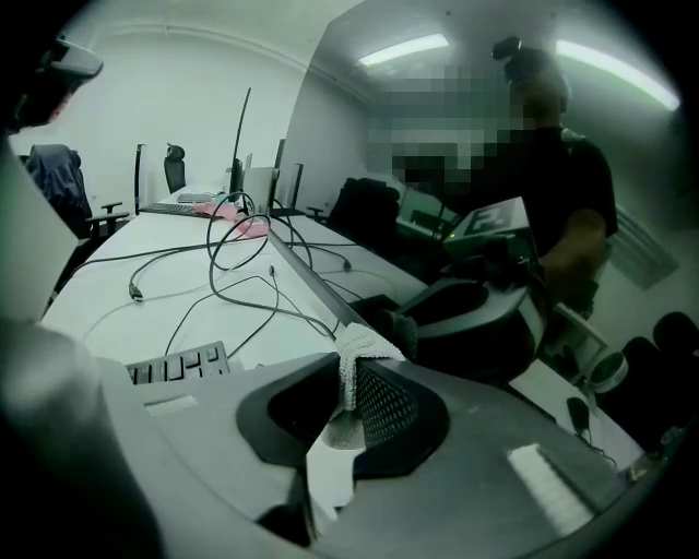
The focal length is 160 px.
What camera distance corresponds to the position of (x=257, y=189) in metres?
0.778

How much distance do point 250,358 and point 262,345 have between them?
0.025 m

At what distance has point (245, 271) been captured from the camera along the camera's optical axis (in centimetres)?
32.4

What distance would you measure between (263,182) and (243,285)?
65.1 centimetres

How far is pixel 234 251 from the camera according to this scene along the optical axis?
370 mm

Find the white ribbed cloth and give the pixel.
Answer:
[360, 347]

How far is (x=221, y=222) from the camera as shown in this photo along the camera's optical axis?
1.749 feet

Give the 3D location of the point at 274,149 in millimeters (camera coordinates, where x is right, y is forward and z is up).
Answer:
(-1193, 2127, 1959)

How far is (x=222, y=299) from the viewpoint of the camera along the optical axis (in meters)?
0.237

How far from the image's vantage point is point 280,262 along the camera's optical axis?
1.286ft

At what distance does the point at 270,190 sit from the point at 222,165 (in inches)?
87.51

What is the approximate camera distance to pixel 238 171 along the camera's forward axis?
16.60 inches

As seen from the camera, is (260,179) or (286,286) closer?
(286,286)

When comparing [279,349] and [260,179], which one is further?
[260,179]

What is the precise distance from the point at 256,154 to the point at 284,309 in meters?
2.867

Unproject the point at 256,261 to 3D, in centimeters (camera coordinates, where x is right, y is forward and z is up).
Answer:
(-22.7, 36.8, 2.5)

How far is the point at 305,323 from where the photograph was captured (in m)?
0.253

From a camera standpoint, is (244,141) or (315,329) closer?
(315,329)
